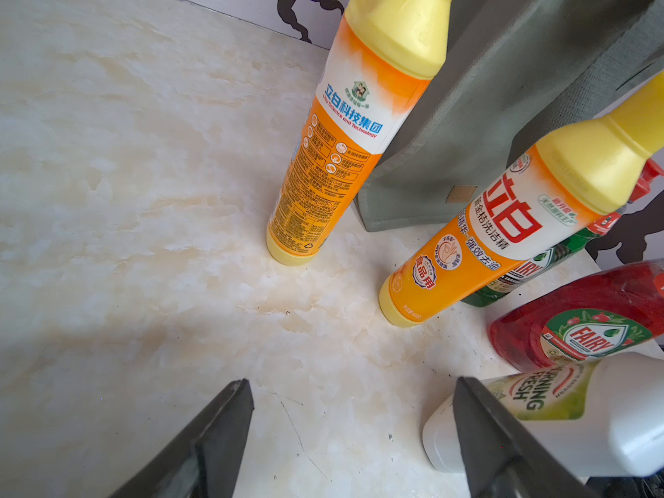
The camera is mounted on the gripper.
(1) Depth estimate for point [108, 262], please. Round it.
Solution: About 21 cm.
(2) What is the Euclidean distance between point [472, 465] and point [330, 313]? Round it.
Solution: About 18 cm.
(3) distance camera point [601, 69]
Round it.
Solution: About 16 cm.
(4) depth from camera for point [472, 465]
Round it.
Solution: About 8 cm.
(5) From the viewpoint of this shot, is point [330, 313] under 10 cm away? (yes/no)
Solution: No.
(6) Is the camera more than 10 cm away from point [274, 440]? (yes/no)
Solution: Yes.
